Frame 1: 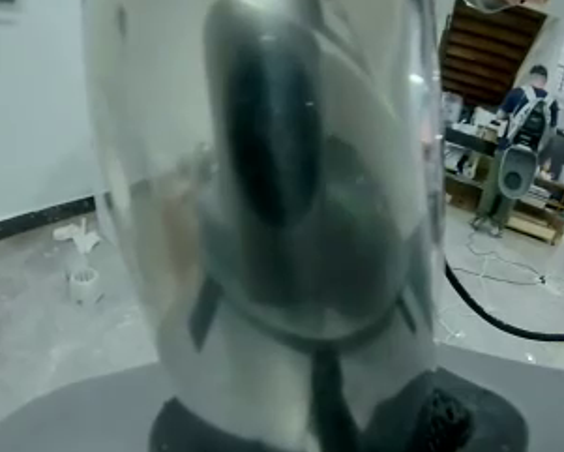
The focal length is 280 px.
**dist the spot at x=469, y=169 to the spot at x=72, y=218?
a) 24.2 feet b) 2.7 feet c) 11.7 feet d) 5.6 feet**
c

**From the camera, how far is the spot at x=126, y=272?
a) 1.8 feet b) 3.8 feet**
b

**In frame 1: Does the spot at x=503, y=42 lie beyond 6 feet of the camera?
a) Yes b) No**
a

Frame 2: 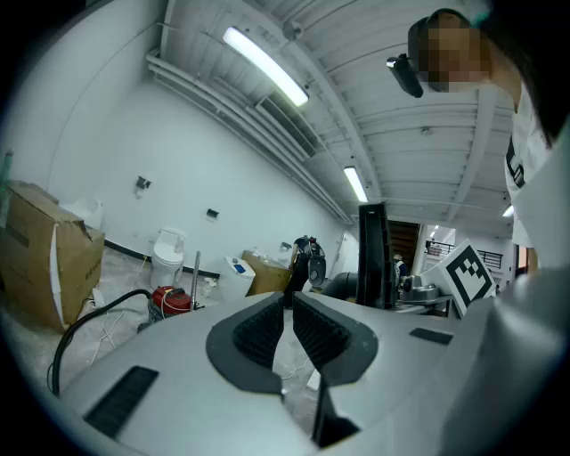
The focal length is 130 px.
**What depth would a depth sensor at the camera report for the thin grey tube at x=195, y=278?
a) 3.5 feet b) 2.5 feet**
b

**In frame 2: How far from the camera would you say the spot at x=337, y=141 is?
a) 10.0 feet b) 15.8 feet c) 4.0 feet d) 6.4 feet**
d

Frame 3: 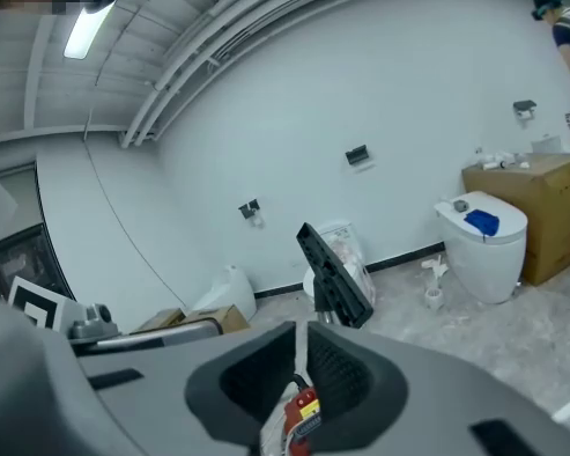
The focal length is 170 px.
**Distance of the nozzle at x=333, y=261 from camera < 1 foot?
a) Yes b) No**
a

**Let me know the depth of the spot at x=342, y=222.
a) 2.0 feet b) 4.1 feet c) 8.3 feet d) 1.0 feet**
b

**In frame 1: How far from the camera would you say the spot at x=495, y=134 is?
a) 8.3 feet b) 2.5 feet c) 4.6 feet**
a

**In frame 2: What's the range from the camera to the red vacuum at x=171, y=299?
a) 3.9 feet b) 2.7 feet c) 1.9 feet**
c

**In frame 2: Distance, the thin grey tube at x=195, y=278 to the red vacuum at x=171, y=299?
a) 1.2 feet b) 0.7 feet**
b

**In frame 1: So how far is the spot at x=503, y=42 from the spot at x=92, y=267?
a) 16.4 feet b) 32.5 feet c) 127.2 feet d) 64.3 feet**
a

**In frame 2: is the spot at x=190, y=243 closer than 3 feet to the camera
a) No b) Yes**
a

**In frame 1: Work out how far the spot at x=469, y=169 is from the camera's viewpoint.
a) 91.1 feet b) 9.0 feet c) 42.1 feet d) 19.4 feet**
b

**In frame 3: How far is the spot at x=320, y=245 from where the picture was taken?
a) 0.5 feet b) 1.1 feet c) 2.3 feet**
b

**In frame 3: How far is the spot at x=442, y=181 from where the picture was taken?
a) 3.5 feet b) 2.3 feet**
a

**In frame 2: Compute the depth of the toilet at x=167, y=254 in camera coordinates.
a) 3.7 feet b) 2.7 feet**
a

